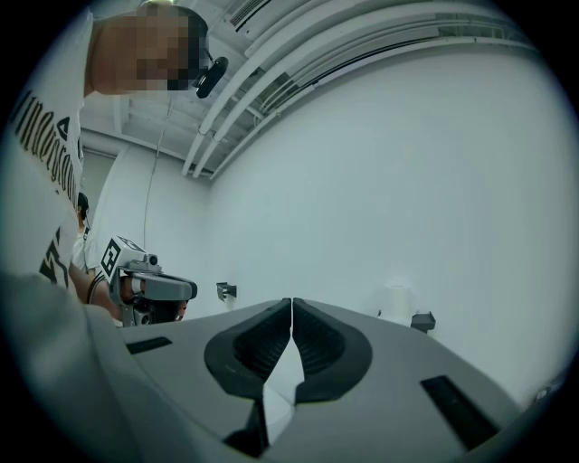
Between pixel (x=185, y=228) and pixel (x=344, y=182), the one closer to the camera is pixel (x=344, y=182).
Along the camera's viewing axis, pixel (x=253, y=138) is 135 cm out.
Comparing how far pixel (x=279, y=136) and pixel (x=313, y=222) are from the camera, the nearer is pixel (x=313, y=222).
The range from the camera to pixel (x=234, y=277) is 103 cm.
The camera's distance to pixel (x=206, y=184) comes out to 202 cm.
The distance separating pixel (x=185, y=228) and pixel (x=253, y=138) is roughly 152 cm.
